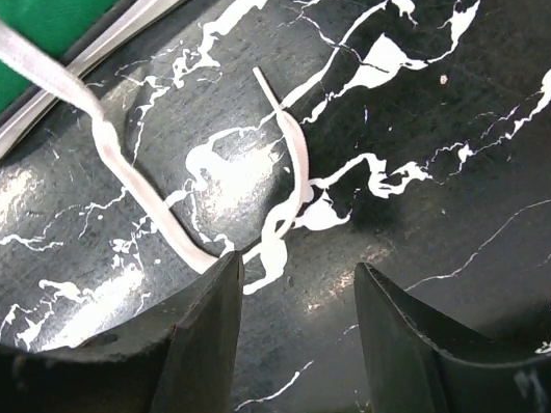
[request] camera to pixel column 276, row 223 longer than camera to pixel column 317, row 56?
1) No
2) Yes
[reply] 2
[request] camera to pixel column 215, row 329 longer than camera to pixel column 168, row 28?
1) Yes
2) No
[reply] 2
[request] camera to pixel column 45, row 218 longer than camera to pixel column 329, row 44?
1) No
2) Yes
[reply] 2
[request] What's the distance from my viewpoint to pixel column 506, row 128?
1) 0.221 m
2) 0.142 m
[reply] 2
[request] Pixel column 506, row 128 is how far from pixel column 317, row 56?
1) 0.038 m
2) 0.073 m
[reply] 2
